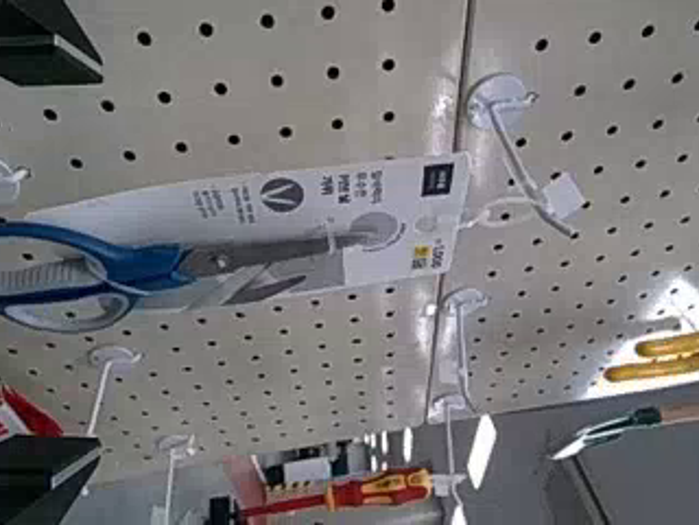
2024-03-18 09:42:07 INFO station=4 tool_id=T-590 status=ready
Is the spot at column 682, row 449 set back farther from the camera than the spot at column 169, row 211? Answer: Yes
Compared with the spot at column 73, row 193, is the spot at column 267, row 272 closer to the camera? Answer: Yes
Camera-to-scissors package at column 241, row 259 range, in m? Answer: Looking through the camera, the scissors package at column 241, row 259 is about 0.206 meters away.
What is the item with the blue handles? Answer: It is a pair of scissors attached to a card.
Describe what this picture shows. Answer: A store pegboard display with white hooks, where blue-handled scissors hang on a card and a few other tools are visible nearby.
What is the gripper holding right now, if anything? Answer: Nothing that can be seen.
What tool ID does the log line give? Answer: The tool ID in the log line is T-590.
